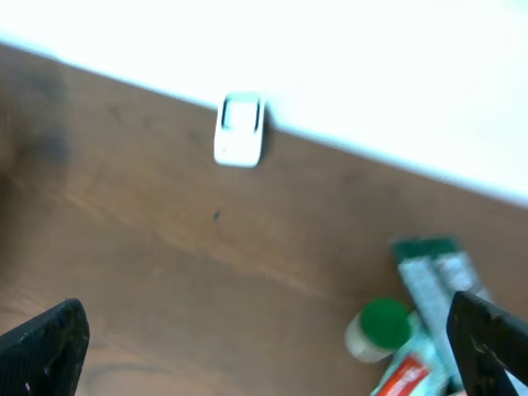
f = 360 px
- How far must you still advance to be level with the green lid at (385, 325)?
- 276 mm.
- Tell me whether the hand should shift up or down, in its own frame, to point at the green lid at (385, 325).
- Down.
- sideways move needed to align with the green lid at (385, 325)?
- Right: 158 mm.
